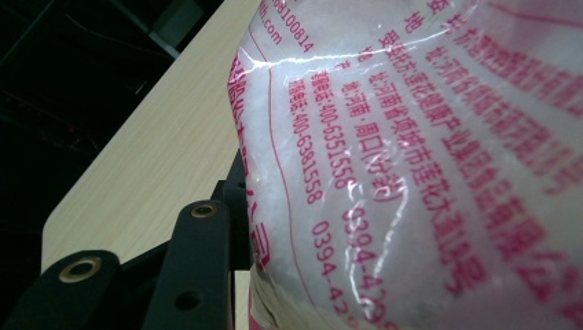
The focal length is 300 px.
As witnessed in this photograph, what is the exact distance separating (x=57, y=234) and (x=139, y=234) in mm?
205

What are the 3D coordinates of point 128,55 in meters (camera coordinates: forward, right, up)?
(1.425, -0.783, 0.527)

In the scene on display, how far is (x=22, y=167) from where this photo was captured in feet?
3.919

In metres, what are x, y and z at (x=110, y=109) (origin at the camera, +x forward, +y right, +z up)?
(1.536, -0.936, 0.289)

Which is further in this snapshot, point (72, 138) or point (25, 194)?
point (72, 138)

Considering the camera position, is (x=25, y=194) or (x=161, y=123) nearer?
(x=161, y=123)

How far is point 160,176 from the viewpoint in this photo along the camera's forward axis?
0.328 metres

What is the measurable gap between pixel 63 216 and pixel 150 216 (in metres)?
0.219

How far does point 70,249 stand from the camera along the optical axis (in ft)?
1.204

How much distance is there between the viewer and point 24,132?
123.4 cm

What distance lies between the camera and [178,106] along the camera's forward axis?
0.383 m

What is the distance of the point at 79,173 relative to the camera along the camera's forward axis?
1295 millimetres

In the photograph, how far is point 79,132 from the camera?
4.994 ft

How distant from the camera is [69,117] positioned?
1464 millimetres

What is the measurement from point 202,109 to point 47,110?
1.504 m

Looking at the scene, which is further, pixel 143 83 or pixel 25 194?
pixel 143 83

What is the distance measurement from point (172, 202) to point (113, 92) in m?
1.484

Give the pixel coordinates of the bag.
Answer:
[426, 171]
